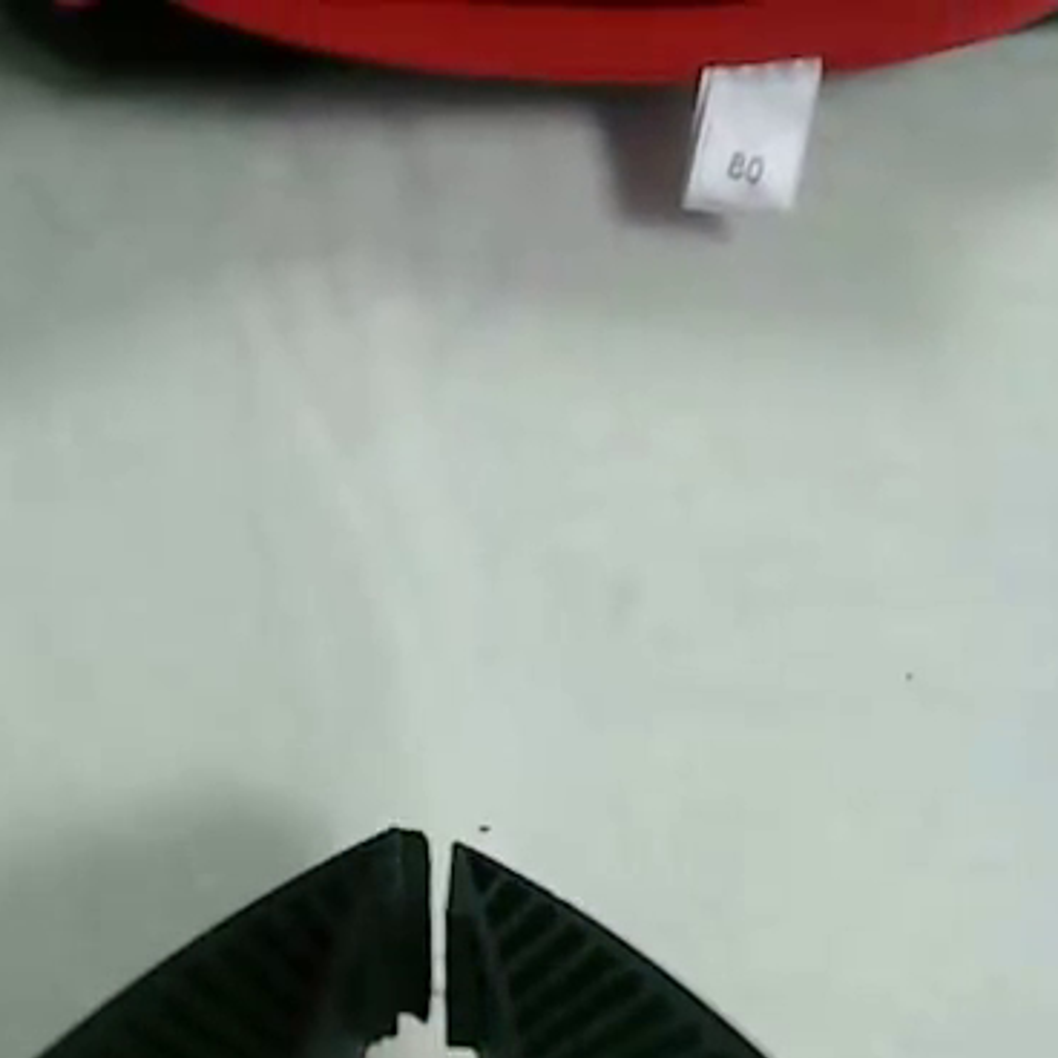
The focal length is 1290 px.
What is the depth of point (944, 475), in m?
0.16
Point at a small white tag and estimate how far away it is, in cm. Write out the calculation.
Pixel: (746, 139)
Endpoints: (690, 127), (807, 142)
Span in pixels = sqrt((807 - 690)**2 + (142 - 127)**2) = 118 px
True span ~ 1.5 cm
Distance from the camera = focal length * true span / span in pixels = 1290 * 1.5 / 118 = 16.4 cm
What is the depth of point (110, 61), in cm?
15.1
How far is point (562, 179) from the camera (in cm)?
16.0
